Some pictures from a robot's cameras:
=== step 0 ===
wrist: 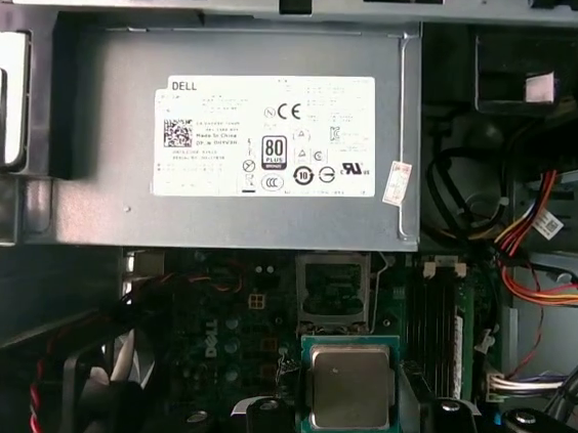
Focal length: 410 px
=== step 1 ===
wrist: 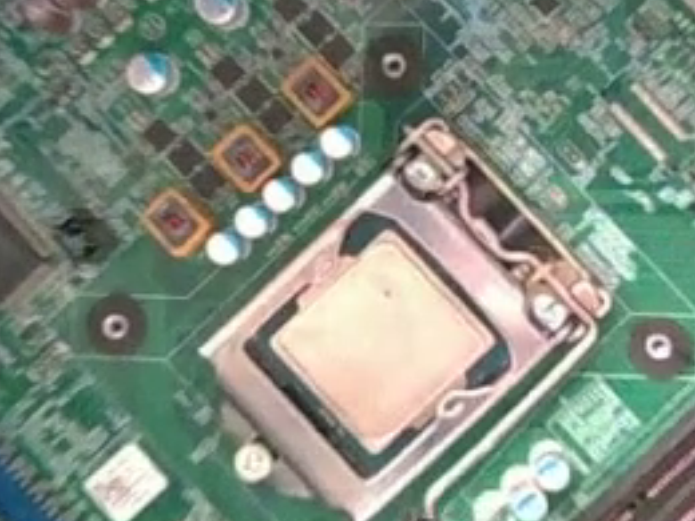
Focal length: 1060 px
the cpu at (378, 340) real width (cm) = 3.3
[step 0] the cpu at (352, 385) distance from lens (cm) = 15.2
